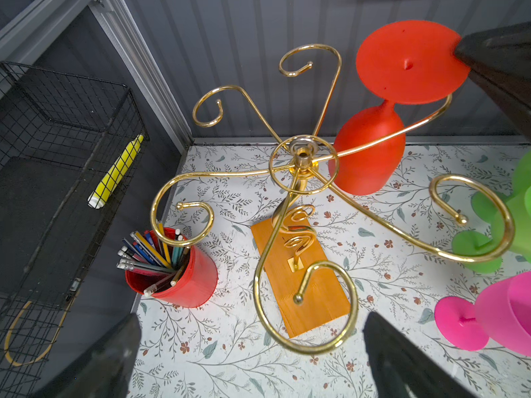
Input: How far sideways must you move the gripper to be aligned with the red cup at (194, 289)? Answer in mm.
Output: left: 94 mm
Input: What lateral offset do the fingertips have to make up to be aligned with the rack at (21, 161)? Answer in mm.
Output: left: 284 mm
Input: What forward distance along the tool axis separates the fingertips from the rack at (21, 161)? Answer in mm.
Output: 213 mm
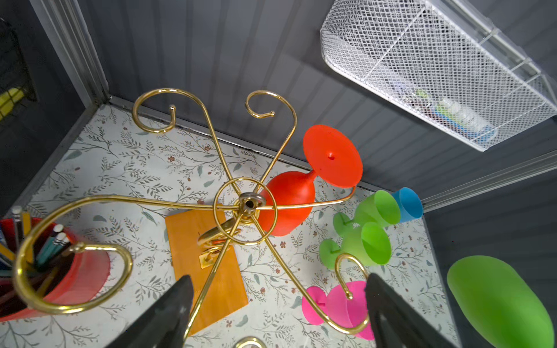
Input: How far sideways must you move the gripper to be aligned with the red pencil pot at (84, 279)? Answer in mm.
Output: left: 265 mm
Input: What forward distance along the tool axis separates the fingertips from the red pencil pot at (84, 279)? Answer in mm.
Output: 121 mm
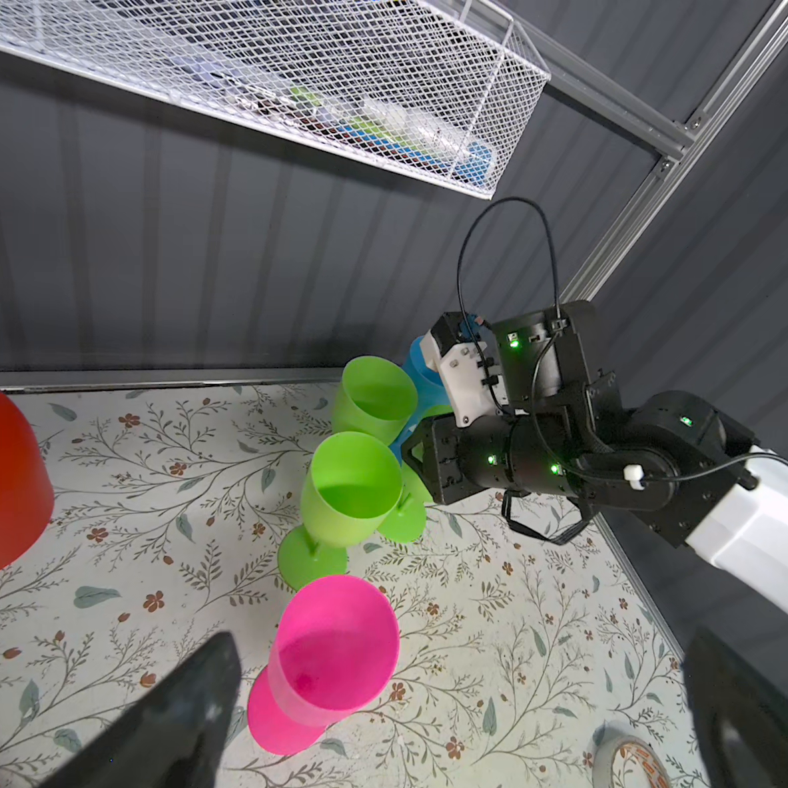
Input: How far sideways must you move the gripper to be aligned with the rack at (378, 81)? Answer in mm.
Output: left: 65 mm
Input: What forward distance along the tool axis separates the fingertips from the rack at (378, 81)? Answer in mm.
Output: 389 mm
